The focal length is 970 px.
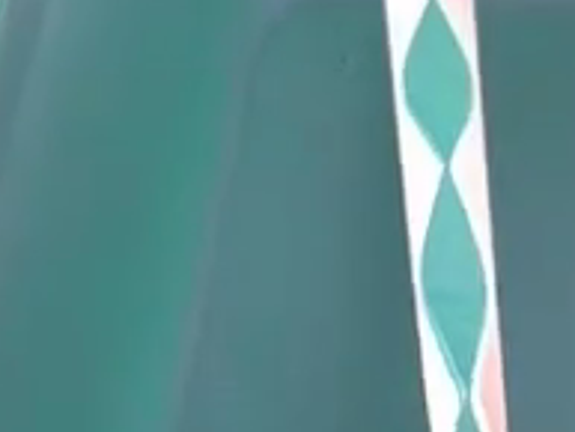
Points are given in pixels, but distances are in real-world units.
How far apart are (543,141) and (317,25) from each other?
47 mm

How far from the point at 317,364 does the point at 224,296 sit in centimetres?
2.0

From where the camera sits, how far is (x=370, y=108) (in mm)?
174

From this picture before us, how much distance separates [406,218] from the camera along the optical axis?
0.545 ft

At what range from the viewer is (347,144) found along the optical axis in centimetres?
17.3

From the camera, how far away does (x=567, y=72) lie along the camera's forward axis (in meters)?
0.168

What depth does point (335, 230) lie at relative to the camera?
0.551ft

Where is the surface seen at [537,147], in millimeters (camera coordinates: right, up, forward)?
(43, 12, 165)

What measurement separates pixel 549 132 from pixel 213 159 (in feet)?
0.195

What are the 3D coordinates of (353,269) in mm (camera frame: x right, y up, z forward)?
(12, -9, 165)

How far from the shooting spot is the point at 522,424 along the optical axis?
0.151m

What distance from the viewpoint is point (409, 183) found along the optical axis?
0.154m

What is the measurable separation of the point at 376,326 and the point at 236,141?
0.043 m

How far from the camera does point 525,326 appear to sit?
6.11 inches

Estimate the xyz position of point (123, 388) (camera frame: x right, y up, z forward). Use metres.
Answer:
(-0.027, -0.029, 0.162)

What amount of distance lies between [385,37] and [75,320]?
0.074 m

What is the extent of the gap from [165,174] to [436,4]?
5.5 cm

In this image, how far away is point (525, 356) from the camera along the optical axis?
154 mm
